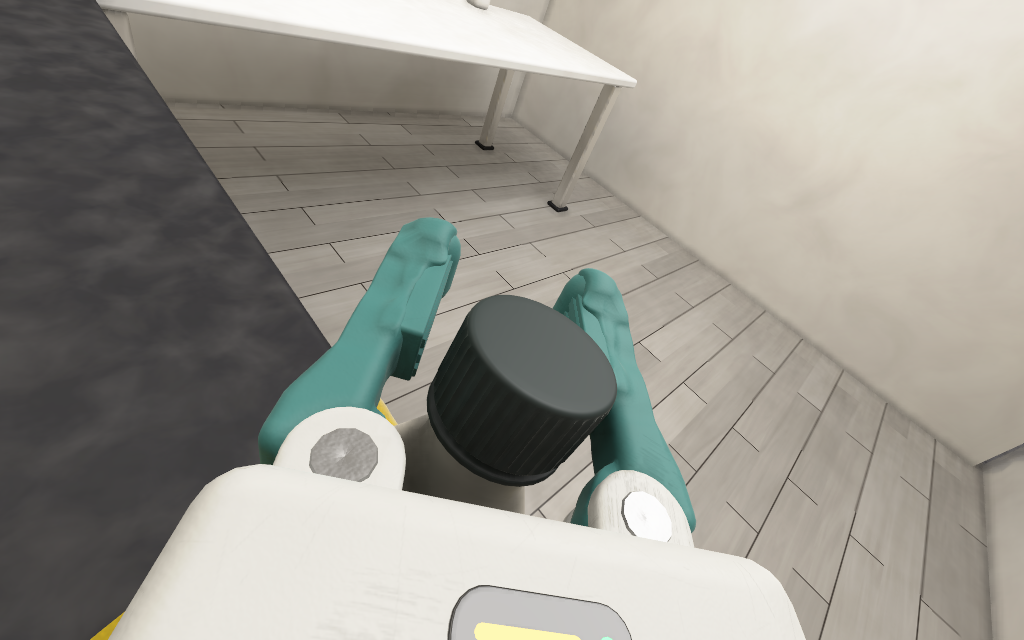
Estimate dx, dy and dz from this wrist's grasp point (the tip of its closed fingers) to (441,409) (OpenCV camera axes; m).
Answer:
(-0.012, 0.028, -0.044)

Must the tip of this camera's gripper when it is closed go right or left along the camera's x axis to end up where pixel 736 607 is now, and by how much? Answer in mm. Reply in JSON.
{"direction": "right", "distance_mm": 27}

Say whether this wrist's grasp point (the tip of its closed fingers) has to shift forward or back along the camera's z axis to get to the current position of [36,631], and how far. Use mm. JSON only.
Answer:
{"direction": "forward", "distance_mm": 91}

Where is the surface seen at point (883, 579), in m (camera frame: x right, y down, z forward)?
(1.196, 0.836, 1.368)

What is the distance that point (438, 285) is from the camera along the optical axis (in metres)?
0.098

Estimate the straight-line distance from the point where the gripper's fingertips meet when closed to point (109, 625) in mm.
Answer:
285

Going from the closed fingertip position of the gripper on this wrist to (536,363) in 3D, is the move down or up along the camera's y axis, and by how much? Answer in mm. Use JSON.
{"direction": "down", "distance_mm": 19}

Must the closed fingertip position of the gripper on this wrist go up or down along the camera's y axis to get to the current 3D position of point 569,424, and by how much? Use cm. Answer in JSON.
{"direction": "down", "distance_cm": 2.9}

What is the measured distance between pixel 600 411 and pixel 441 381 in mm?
29

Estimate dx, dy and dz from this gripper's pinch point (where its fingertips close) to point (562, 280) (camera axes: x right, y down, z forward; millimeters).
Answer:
(235, -171, 1845)

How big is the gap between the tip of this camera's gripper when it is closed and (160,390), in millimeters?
330

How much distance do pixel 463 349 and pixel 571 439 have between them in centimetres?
2.5

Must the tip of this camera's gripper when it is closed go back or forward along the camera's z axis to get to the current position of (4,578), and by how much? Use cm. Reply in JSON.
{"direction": "forward", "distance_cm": 10.0}

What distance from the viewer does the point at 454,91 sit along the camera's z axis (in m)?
2.856

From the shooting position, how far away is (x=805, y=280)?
227.9 centimetres

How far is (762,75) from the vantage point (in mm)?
2159

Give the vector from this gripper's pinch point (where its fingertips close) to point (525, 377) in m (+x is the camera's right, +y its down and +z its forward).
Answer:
(0.003, 0.021, -0.053)

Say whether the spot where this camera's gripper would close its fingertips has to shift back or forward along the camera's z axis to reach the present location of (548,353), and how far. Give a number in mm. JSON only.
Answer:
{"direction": "back", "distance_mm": 44}

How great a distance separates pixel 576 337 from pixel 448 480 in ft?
0.126

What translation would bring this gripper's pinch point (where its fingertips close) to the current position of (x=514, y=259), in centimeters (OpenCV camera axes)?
(1.3, -26.7, 183.4)
